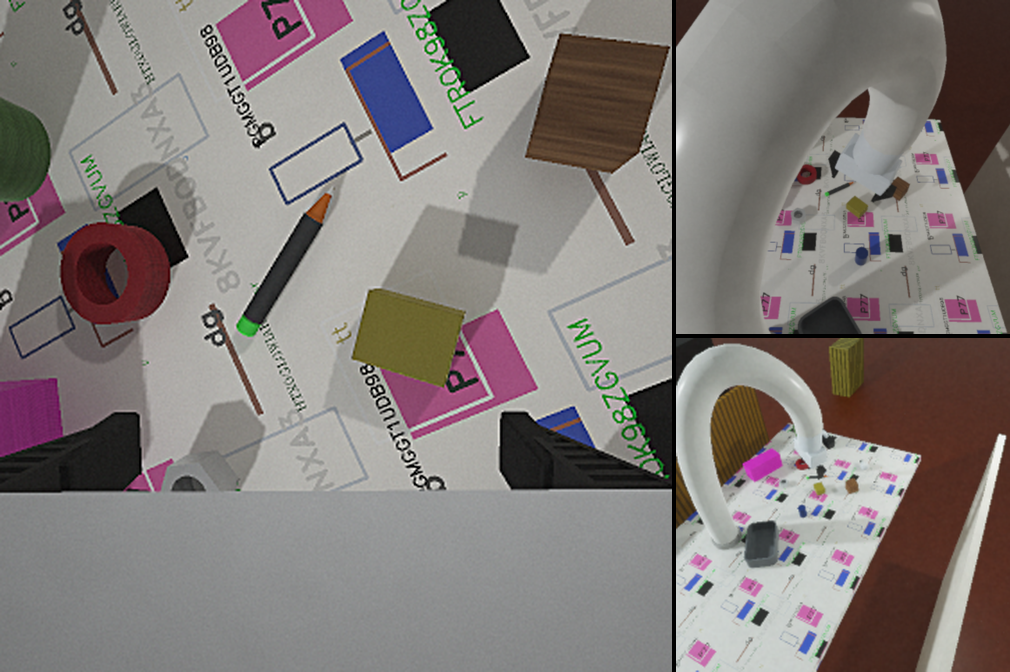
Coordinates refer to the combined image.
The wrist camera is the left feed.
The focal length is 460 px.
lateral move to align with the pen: 1.1 in left
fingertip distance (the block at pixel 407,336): 3.4 in
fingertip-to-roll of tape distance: 7.8 in
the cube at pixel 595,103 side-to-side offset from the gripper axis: 3.6 in right
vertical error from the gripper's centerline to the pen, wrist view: 1.5 in up
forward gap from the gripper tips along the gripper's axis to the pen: 4.4 in
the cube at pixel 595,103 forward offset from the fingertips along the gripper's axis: 2.2 in
